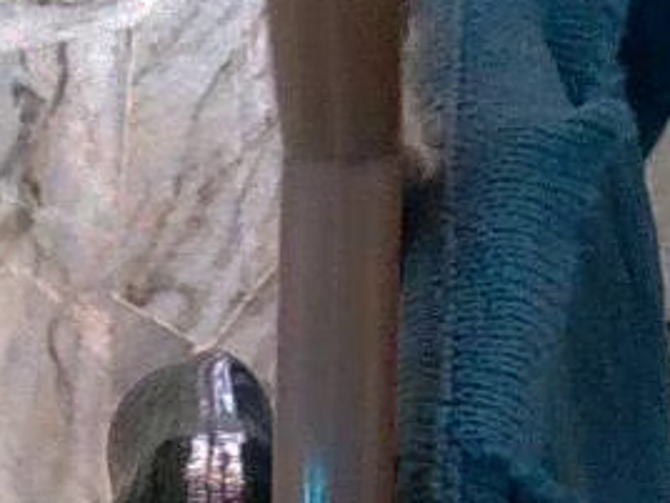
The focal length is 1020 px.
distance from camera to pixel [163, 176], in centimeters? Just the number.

97.0

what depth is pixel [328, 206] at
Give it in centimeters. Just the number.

6.2

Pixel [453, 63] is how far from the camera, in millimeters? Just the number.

82

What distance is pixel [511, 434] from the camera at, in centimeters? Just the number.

6.2

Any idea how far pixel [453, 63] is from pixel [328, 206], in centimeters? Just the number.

2.5

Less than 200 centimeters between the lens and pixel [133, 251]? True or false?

true

